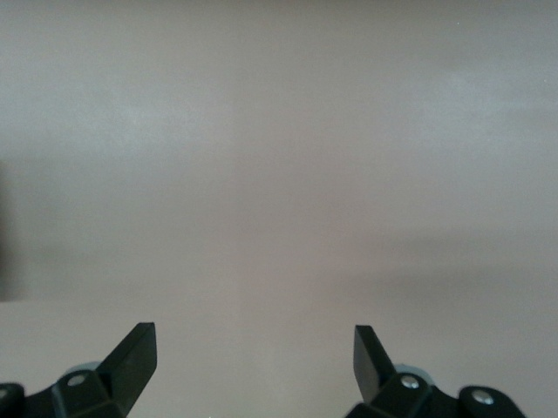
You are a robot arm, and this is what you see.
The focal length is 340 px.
From the look of it, point (79, 154) is 0.562 m from the camera.
From the viewpoint of this photo, point (30, 146) is 0.561 m away.
The estimated depth of point (340, 65) from the camera is 0.541 m.
In camera coordinates, point (334, 232) has a depth of 0.577 m.
